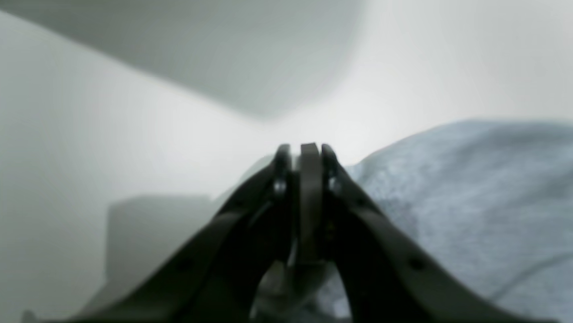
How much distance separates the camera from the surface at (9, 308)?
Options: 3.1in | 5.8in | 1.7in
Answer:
5.8in
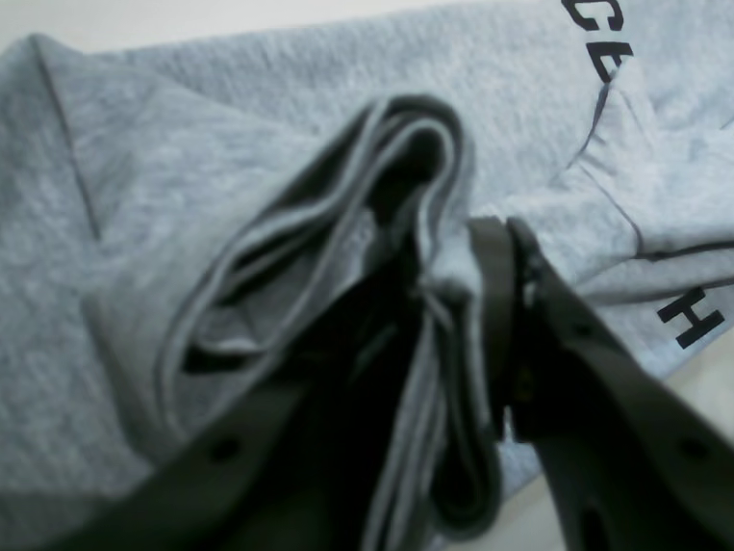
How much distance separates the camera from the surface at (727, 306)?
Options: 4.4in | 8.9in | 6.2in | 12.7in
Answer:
8.9in
